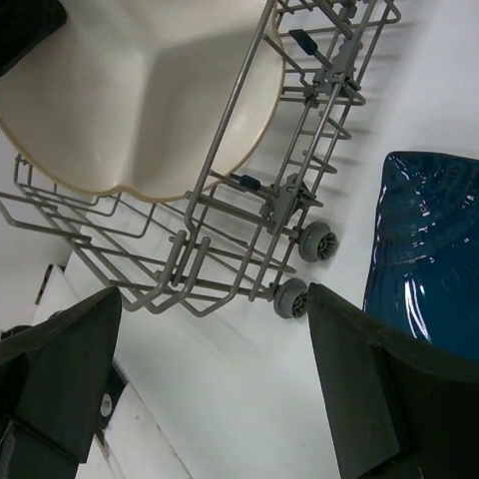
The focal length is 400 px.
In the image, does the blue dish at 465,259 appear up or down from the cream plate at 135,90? Down
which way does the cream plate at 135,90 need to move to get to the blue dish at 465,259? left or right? Right
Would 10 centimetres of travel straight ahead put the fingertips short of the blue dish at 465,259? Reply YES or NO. NO
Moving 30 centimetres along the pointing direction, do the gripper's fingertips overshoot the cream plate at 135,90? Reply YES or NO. YES
